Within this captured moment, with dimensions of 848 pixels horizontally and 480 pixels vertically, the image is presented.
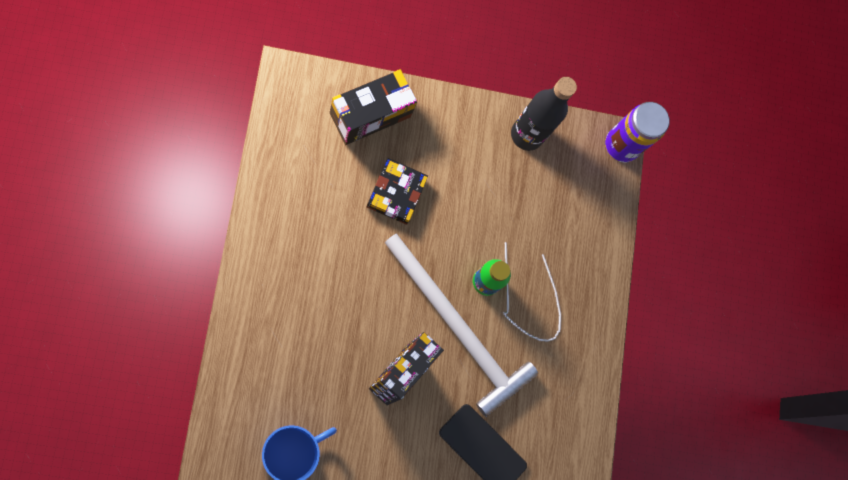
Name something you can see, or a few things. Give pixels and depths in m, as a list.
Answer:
- box [372, 107]: 1.626 m
- hammer [464, 333]: 1.624 m

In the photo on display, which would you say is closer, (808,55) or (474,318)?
(474,318)

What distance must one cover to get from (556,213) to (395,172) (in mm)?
286

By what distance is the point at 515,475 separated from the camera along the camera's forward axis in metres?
1.606

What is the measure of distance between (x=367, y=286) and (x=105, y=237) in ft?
3.571

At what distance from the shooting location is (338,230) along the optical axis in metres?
1.653

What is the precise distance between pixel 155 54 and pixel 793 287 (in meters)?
1.800

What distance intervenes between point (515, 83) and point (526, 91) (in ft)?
0.121

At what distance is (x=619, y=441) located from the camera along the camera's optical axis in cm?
257.2

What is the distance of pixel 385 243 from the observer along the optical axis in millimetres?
1647

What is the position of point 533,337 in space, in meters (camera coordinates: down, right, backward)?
(0.160, 0.180, -1.663)

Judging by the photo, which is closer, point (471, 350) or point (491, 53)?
point (471, 350)

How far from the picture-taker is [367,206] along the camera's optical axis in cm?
166.0

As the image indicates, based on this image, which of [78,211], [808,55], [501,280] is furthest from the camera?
[808,55]

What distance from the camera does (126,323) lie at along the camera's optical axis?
2444 mm

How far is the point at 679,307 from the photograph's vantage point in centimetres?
267.3

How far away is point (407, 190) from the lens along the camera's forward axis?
65.20 inches

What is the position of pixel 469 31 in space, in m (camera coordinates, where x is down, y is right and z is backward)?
(-0.566, 0.124, -2.746)
